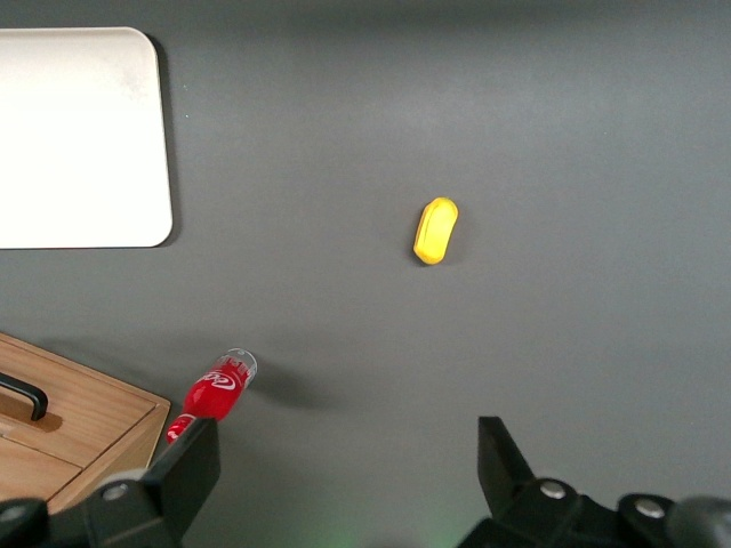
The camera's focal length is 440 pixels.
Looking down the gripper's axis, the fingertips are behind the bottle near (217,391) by 33 centimetres.
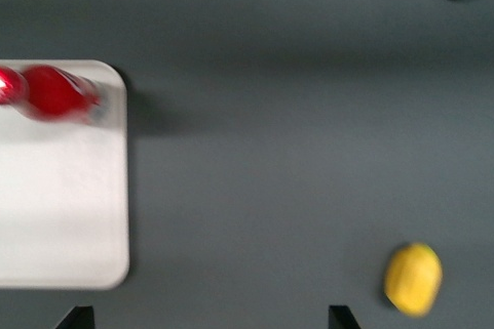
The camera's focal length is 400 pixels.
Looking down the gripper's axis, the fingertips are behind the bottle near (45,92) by 19 centimetres.
